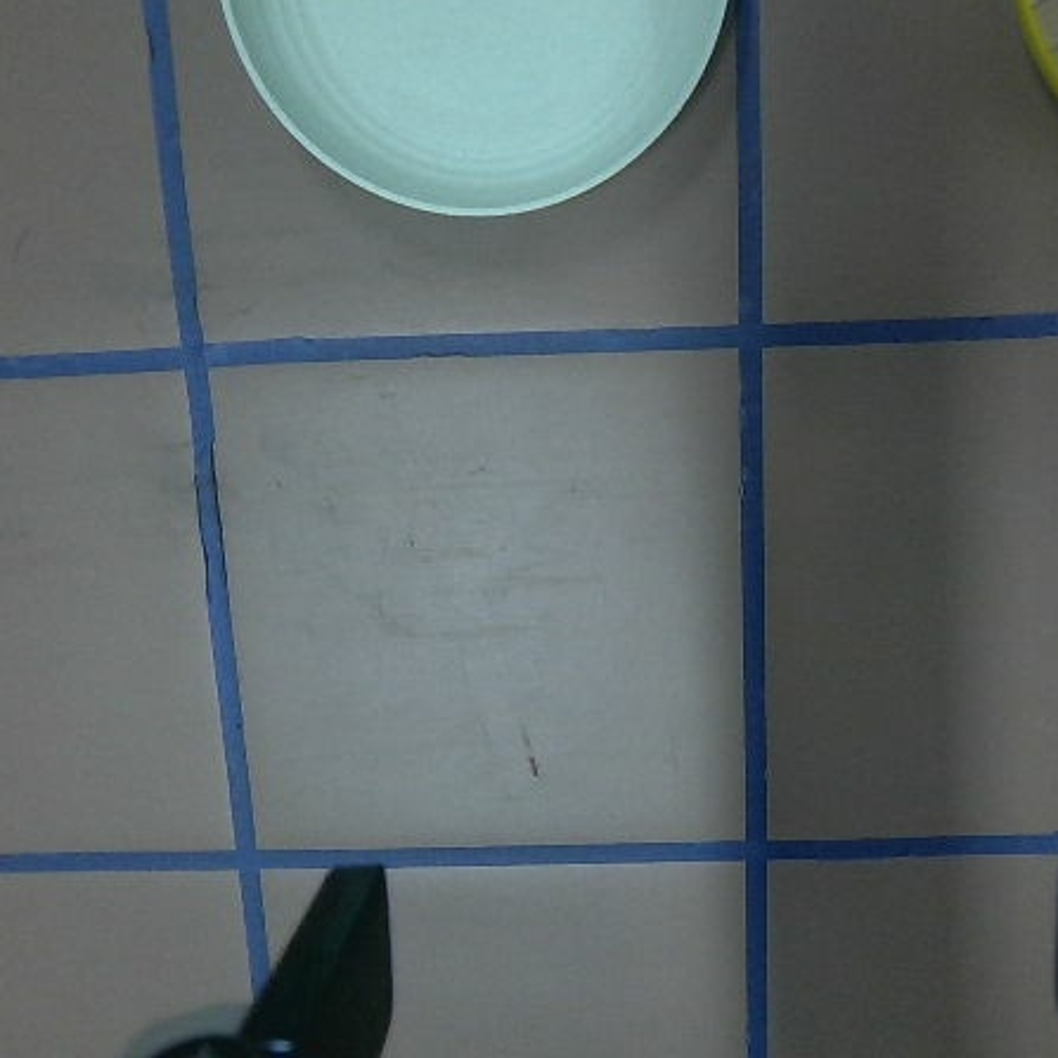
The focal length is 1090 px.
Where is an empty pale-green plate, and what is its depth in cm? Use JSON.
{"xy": [472, 41], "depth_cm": 44.4}
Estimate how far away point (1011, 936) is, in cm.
51.8
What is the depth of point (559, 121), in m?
0.448
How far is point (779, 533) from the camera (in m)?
0.484
